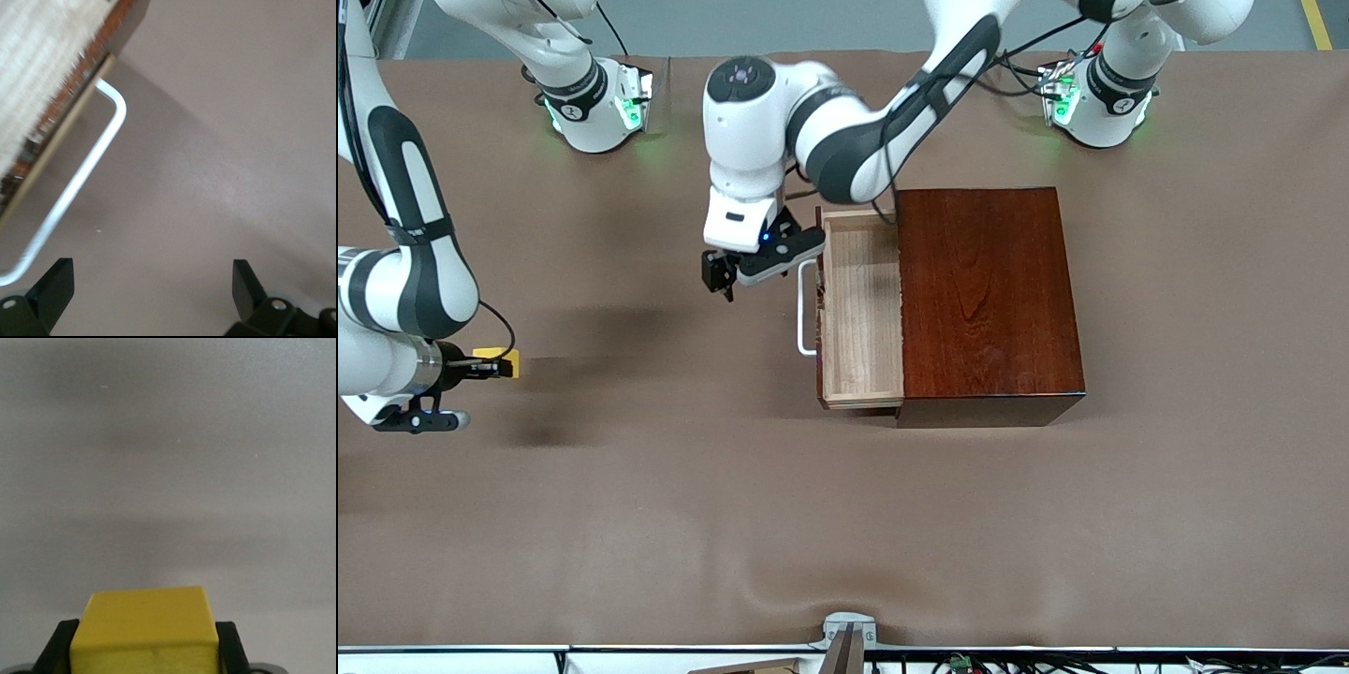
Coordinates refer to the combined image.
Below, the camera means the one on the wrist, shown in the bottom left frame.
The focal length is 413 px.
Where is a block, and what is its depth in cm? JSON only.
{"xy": [146, 654], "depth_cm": 13.1}
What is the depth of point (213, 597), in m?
0.247
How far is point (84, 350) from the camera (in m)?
0.198
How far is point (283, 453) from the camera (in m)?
0.215
